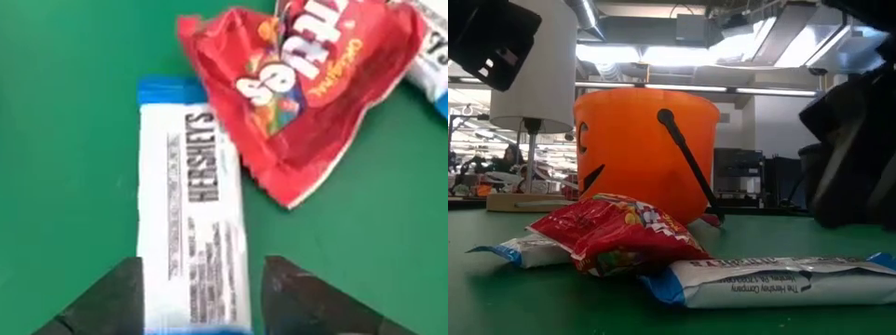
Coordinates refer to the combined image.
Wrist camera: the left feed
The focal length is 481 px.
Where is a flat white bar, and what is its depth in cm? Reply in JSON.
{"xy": [191, 219], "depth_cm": 13.3}
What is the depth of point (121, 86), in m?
0.17
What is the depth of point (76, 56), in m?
0.18
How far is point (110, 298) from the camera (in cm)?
8.1
